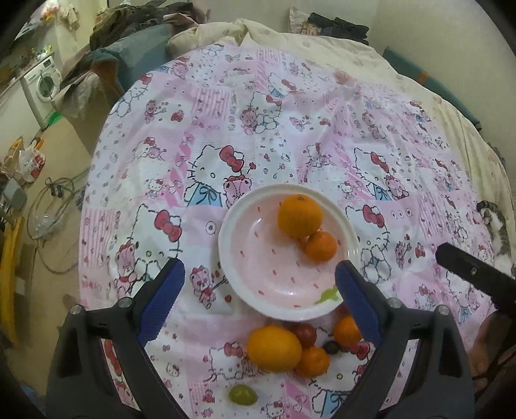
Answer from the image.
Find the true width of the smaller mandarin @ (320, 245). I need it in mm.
About 44 mm across.
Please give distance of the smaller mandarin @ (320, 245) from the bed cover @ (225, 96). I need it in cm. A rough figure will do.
39 cm
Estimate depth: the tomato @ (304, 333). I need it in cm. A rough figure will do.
About 20 cm from the camera.
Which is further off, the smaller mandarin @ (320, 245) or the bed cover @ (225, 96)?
The more distant is the bed cover.
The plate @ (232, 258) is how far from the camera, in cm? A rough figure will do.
The plate @ (232, 258) sits about 24 cm away.
